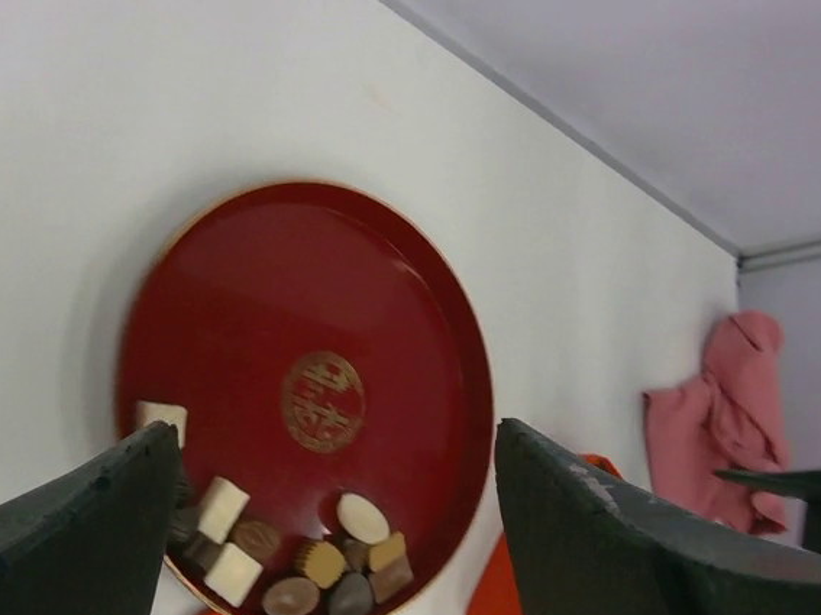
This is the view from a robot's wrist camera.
distance camera the red plate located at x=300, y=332
430 millimeters

Need the left-right offset of the red plate wrt the fingertips.
left: 26 millimeters

Estimate the distance between the camera and the white square located at x=232, y=575.
364 millimeters

Figure out whether the white square located at x=232, y=575 lies left or right of the hand.
left

